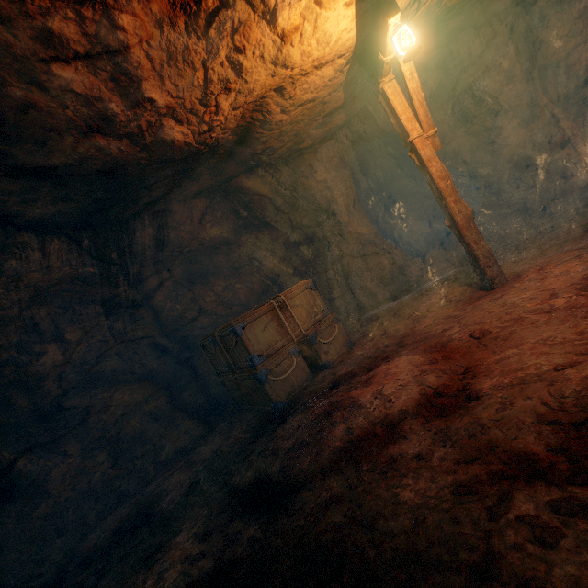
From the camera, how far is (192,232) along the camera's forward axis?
841cm

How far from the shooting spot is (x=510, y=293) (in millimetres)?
4305

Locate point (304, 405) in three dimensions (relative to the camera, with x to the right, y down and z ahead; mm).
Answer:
(160, 1695, 4465)

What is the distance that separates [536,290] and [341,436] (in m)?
3.30

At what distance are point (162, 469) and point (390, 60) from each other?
7666 millimetres

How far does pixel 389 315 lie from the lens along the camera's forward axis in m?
7.07

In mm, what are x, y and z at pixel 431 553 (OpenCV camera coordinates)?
(766, 1448, 1641)

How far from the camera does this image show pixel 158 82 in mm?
3564

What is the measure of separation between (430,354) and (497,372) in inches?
46.7

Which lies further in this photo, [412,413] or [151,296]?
[151,296]

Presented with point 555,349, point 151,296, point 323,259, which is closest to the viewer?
point 555,349

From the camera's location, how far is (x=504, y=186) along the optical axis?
10891 millimetres

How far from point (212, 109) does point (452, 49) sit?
24.0 feet

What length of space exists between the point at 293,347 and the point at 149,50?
461 centimetres

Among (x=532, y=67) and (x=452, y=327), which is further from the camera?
(x=532, y=67)

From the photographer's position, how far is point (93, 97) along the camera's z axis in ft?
11.2

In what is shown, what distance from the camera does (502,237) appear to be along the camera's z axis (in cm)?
866

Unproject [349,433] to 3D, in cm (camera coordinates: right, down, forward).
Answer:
(61, 152, 320)

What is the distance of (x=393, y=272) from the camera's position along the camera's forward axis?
899 centimetres

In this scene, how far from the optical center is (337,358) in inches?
235

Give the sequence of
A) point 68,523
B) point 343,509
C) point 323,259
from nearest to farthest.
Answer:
point 343,509
point 68,523
point 323,259

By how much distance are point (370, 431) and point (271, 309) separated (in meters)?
2.93

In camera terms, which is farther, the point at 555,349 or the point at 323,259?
the point at 323,259
